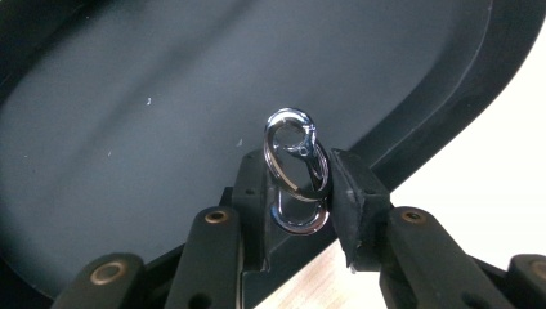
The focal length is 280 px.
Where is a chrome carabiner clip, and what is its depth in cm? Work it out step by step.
Pixel: (308, 151)
Endpoints: (290, 109), (306, 233)
Size in pixels = √((306 - 290)² + (233 - 109)²) = 125 px
Physical size ≈ 4.2 cm
Distance from the camera = focal length · physical size / size in pixels = 280 · 4.2 / 125 = 9.4 cm
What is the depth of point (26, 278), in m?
0.146
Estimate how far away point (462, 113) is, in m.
0.133
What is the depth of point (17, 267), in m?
0.145
